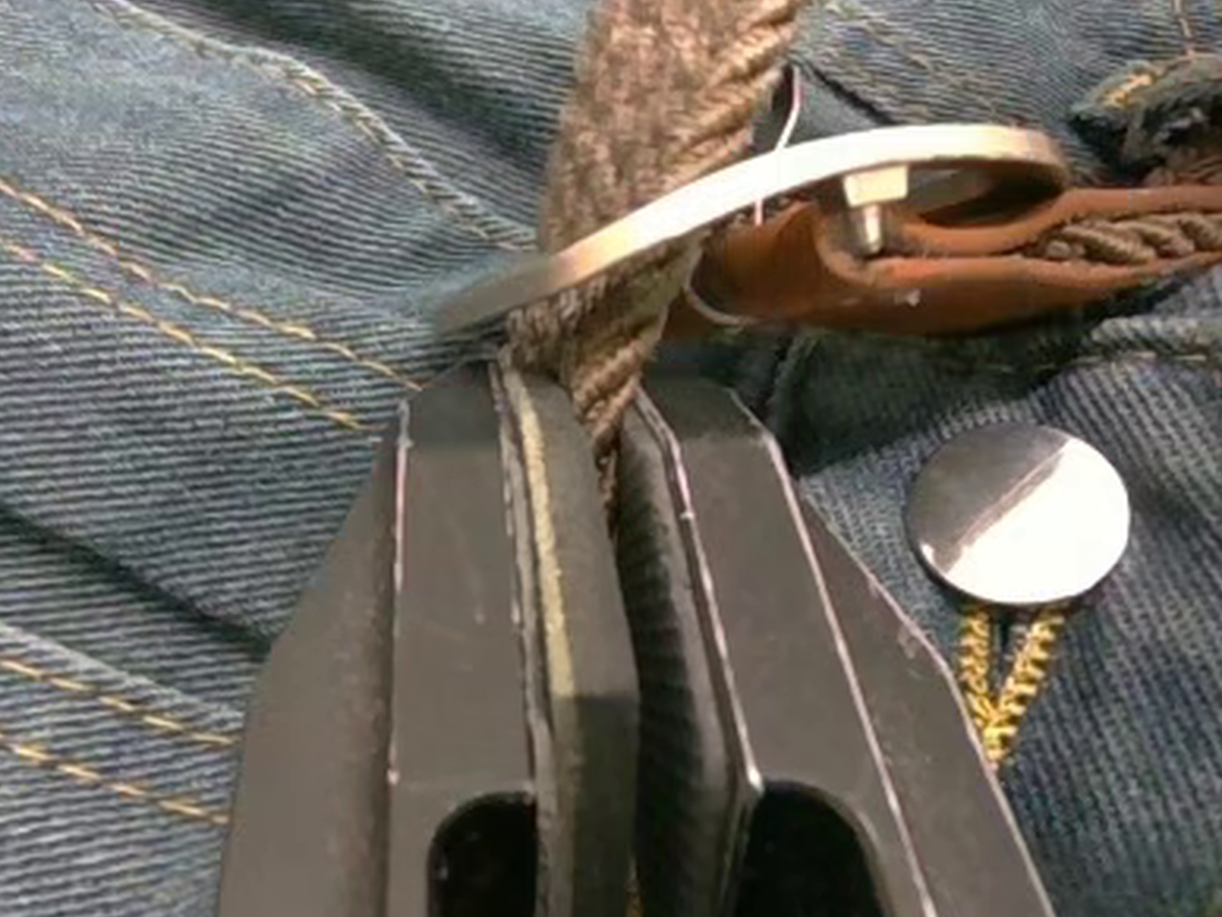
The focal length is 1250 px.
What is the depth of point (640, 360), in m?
0.084
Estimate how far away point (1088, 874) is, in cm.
8.0
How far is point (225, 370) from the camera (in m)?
0.113
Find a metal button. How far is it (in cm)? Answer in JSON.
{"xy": [1018, 515], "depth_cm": 9.1}
